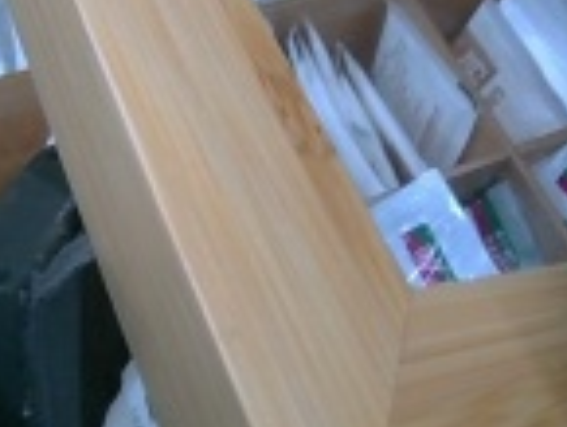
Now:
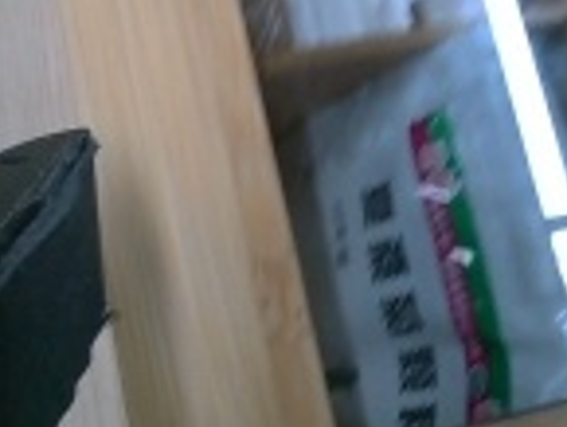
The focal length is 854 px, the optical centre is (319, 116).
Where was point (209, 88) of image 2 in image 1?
hidden
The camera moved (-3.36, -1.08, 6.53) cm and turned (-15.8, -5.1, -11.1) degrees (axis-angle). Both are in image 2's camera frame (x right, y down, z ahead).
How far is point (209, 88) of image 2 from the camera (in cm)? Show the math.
In image 1: hidden, so can't triangulate
Depth by eye ≈ 11.4 cm
